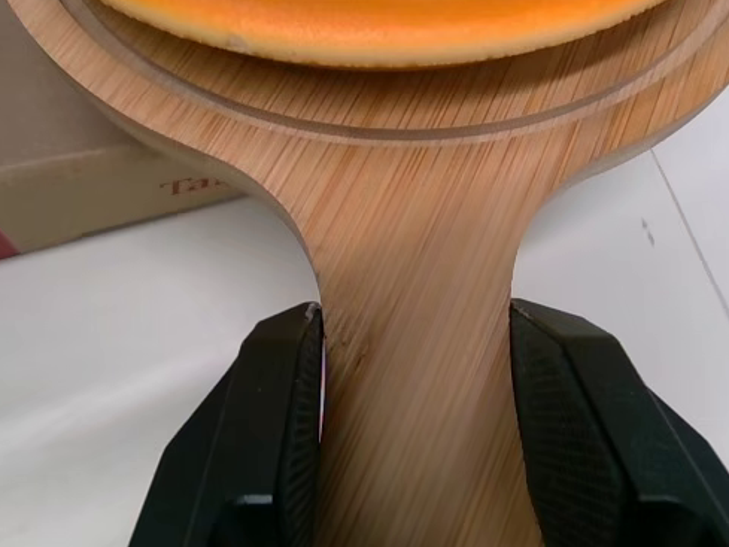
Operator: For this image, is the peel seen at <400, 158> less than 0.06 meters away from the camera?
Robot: no
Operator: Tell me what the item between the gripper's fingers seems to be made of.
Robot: It seems to be made of wood, possibly bamboo, with a striped grain.
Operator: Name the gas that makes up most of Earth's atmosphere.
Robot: Nitrogen makes up most of Earth's atmosphere.
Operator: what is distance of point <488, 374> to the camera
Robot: approximately 0.092 meters
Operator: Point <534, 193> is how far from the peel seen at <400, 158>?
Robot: approximately 0.025 meters
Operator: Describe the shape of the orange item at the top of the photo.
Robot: The visible part has a smoothly curved edge, so it looks like a flat, round disc.
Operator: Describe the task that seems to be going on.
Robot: The gripper seems to be grasping or moving a board by its handle, with a round orange item resting on top.
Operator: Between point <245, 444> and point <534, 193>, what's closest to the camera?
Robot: point <245, 444>
